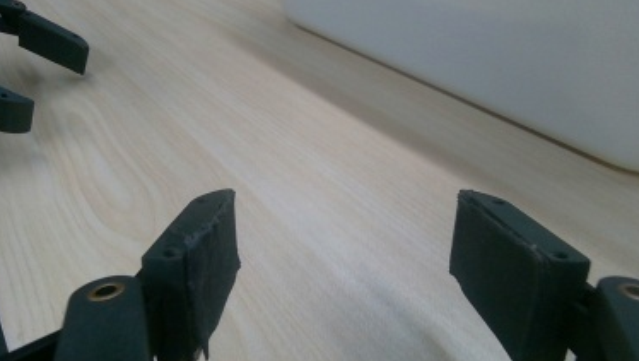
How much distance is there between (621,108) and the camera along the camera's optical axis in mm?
138

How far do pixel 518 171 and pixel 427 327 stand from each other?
82 millimetres

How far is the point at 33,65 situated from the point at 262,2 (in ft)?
0.590

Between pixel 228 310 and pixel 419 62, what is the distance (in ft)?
0.500

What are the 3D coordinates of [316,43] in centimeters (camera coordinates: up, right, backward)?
(9.0, -0.2, -24.8)

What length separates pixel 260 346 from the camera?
12.9 cm

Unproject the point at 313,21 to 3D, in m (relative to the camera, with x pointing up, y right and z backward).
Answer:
(0.103, -0.004, -0.242)

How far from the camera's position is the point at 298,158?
0.184 meters

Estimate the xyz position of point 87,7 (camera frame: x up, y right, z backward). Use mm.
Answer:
(156, -209, -331)

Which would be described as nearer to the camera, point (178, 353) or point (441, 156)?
point (178, 353)

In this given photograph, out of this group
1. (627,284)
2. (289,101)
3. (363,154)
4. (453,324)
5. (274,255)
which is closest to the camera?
(627,284)

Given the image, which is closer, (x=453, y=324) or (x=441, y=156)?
(x=453, y=324)

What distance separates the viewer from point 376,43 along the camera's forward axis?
211 millimetres

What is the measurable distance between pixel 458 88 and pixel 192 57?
6.89 inches

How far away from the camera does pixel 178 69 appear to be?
24.7 centimetres

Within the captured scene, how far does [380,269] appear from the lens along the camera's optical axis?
142 mm

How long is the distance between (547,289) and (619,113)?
0.360 ft

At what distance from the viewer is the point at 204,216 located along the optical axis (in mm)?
81

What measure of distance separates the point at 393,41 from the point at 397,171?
76 mm

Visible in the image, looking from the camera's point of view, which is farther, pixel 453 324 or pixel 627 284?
pixel 453 324

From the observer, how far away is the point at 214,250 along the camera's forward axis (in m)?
0.079

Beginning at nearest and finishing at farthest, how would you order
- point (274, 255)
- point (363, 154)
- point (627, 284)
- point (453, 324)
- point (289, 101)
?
point (627, 284)
point (453, 324)
point (274, 255)
point (363, 154)
point (289, 101)

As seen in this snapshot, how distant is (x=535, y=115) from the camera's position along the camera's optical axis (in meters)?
0.167
